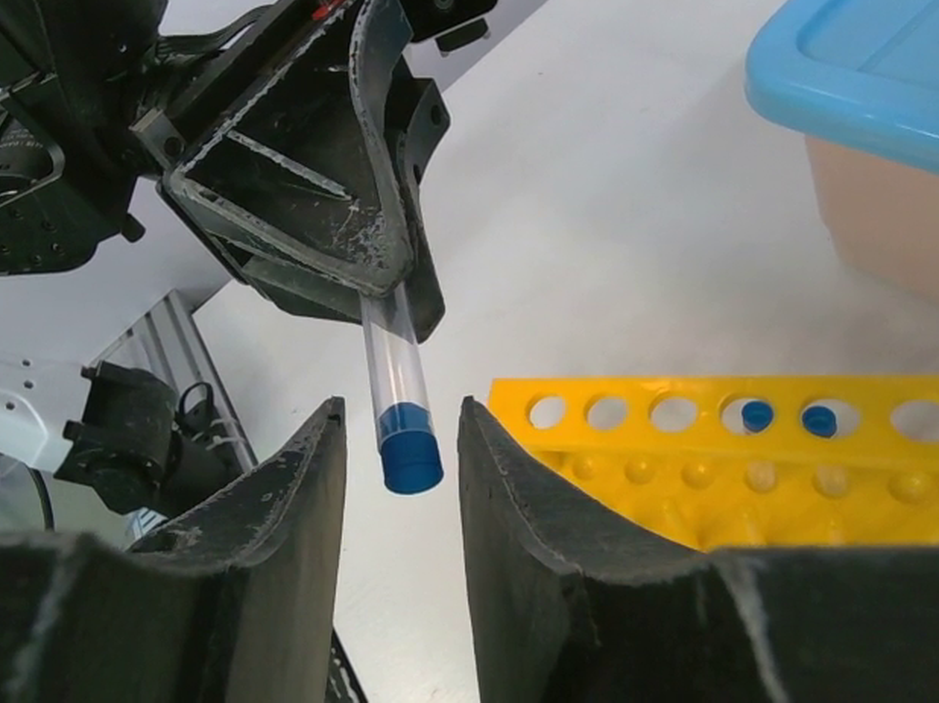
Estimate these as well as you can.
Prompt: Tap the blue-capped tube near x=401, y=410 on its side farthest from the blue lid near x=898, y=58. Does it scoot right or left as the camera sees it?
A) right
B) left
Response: A

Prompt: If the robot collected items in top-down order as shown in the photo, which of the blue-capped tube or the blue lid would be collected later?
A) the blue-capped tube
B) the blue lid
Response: A

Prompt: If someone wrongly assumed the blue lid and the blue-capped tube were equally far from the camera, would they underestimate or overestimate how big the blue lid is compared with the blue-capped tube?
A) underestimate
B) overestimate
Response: A

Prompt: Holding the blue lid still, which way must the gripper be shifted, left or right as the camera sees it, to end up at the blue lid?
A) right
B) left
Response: A

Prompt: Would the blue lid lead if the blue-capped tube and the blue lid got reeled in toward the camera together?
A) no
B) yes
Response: A

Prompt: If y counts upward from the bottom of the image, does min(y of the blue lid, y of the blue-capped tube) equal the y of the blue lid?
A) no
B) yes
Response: A

